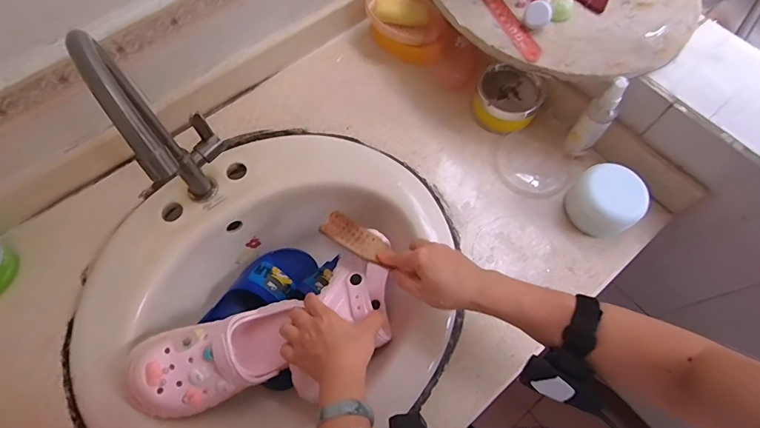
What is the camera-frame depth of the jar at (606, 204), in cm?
57.5
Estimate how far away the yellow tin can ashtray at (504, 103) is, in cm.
64.2
